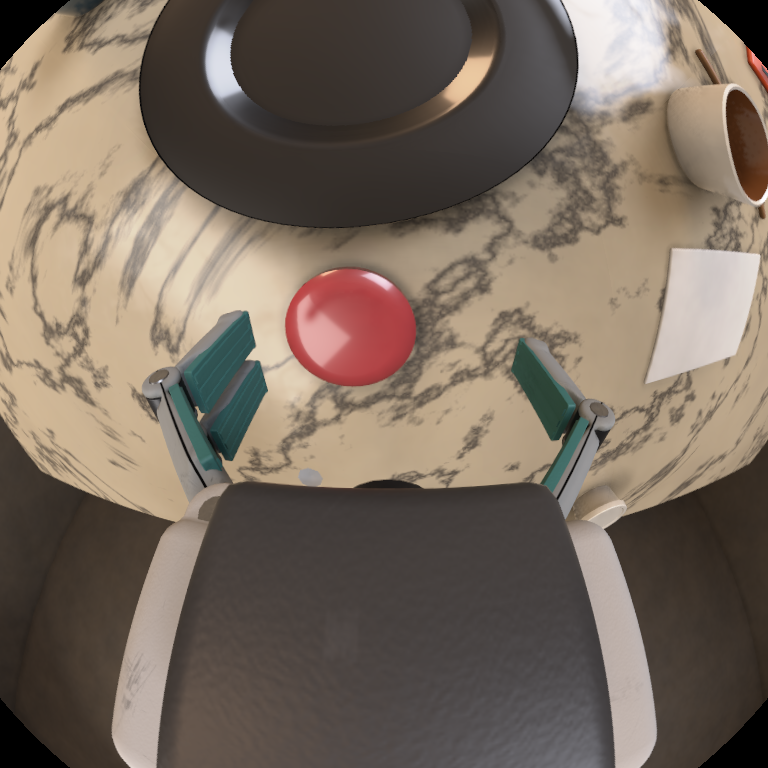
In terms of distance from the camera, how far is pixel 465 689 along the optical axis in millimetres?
10

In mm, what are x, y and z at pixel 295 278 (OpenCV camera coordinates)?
(-53, -63, 165)

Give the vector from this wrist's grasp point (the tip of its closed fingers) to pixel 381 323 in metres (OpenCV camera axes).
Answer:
(-0.003, -0.021, 0.040)

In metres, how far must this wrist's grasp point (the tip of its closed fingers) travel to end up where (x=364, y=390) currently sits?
0.086

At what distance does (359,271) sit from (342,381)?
0.244ft

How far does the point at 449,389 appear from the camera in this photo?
214 mm

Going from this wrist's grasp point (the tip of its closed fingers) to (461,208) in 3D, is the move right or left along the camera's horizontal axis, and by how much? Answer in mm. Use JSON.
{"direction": "right", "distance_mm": 41}

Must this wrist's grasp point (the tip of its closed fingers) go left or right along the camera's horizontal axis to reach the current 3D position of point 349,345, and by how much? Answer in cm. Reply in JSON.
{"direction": "left", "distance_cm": 2.2}

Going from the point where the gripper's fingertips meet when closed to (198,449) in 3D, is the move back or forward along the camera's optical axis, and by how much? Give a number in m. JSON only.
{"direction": "back", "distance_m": 0.075}

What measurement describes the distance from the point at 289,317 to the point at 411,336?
7.5 cm

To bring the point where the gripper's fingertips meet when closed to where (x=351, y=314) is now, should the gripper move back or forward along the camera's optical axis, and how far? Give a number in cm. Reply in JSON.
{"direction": "forward", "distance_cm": 3.6}

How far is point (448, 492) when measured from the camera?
2.3 centimetres

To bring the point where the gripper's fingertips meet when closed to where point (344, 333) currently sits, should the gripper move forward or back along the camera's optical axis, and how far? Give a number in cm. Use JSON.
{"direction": "forward", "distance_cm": 4.4}

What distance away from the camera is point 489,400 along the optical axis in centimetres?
22.0

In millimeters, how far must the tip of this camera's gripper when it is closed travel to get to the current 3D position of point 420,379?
81

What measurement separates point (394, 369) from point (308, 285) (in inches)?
2.99

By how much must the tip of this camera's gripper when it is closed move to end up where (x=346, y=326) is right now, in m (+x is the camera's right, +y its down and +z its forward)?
(-0.023, -0.019, 0.041)

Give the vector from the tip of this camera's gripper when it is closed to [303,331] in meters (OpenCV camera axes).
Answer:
(-0.050, -0.017, 0.043)

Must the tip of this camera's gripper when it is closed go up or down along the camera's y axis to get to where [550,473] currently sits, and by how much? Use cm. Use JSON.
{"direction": "down", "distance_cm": 3.8}

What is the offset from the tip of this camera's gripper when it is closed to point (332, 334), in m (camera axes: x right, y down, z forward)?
(-0.032, -0.015, 0.044)
